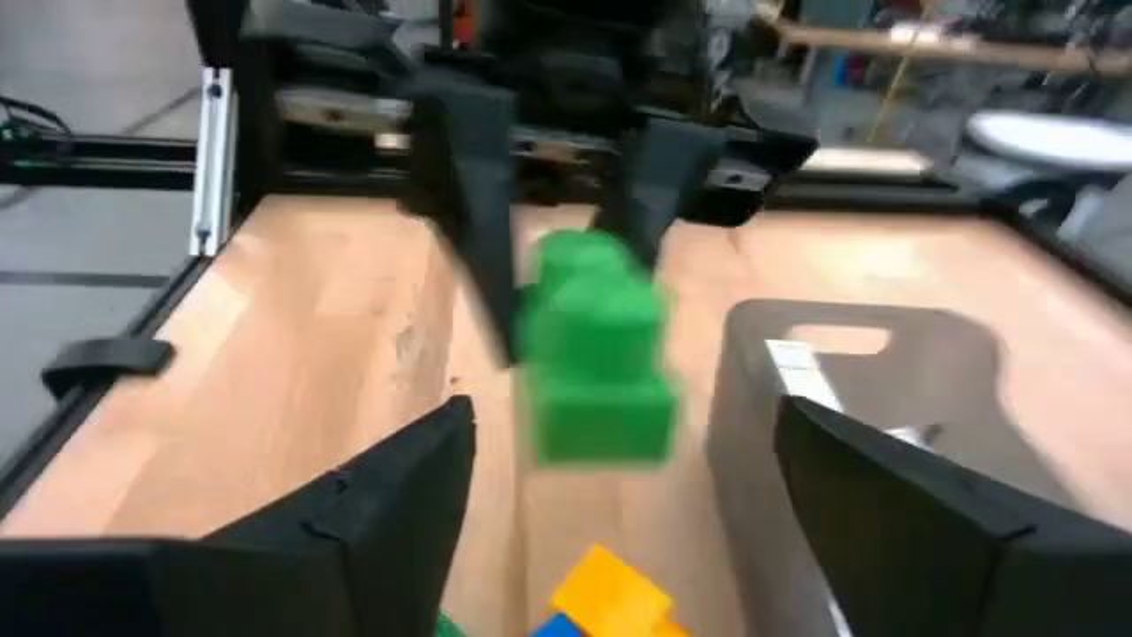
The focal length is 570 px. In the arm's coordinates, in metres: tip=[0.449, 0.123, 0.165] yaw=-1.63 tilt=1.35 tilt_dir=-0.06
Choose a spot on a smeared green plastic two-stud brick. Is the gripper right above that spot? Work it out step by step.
Smeared green plastic two-stud brick: at (598, 361)
Going straight down, the gripper lands at: (622, 442)
Gap right in the picture ≈ -0.005 m
Gap up in the picture ≈ 0.012 m
Picture right, in the arm's axes = (cos(yaw), sin(yaw)) = (cos(-1.63), sin(-1.63)) = (-0.059, -0.998)
Picture up, in the arm's axes = (-sin(yaw), cos(yaw)) = (0.998, -0.059)
Move = gap right × picture right + gap up × picture up = -0.005 × (-0.059, -0.998) + 0.012 × (0.998, -0.059) = (0.012, 0.004) m
Goal = tip + move = (0.449, 0.123) + (0.012, 0.004) = (0.461, 0.127) m
Length of the move = √(0.012² + 0.004²) = 0.013 m
Lined up (within 0.02 m)? 0.013 < 0.02, so yes
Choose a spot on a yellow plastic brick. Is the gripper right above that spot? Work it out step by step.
Yellow plastic brick: at (609, 590)
Going straight down, the gripper lands at: (622, 442)
Gap right in the picture ≈ 0.008 m (measured in the arm's xy plane; from this camera angle, the point appears left of the landing spot)
Gap up in the picture ≈ 0.044 m (measured in the arm's xy plane; from this camera angle, the point appears below the landing spot)
Picture right, in the arm's axes = (cos(yaw), sin(yaw)) = (cos(-1.63), sin(-1.63)) = (-0.059, -0.998)
Picture up, in the arm's axes = (-sin(yaw), cos(yaw)) = (0.998, -0.059)
Move = gap right × picture right + gap up × picture up = 0.008 × (-0.059, -0.998) + 0.044 × (0.998, -0.059) = (0.043, -0.011) m
Goal = tip + move = (0.449, 0.123) + (0.043, -0.011) = (0.492, 0.112) m
Length of the move = √(0.043² + (-0.011)²) = 0.044 m
Lined up (within 0.02 m)? 0.044 ≥ 0.02, so no
